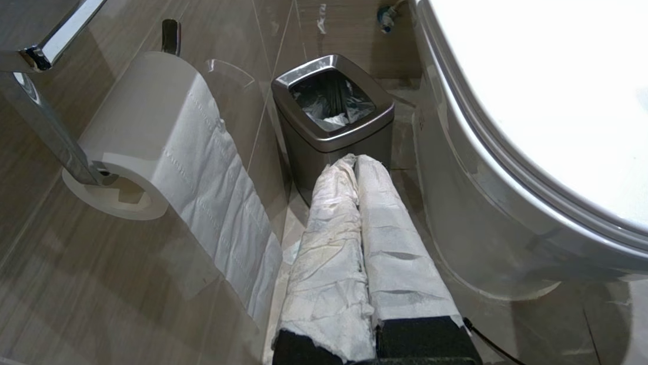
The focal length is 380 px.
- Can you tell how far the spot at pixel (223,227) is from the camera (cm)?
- About 31.2 centimetres
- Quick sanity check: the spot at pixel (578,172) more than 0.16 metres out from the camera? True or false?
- True
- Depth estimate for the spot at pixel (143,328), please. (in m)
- About 0.354 metres
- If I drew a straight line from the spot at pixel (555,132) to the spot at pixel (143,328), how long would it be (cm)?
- About 46.3 centimetres
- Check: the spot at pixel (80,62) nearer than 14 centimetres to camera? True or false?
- False
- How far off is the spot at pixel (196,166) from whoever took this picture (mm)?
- About 264 millimetres
